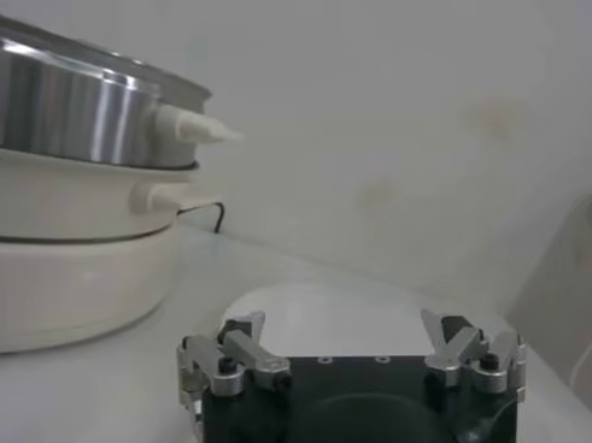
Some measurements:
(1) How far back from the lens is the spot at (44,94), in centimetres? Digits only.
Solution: 25.3
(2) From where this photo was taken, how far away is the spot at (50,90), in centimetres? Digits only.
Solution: 25.4
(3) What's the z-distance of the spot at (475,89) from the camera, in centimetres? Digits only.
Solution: 63.7
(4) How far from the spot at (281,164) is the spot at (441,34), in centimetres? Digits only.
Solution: 33.9
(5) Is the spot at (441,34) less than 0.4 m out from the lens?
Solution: Nope
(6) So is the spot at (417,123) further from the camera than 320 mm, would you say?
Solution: Yep
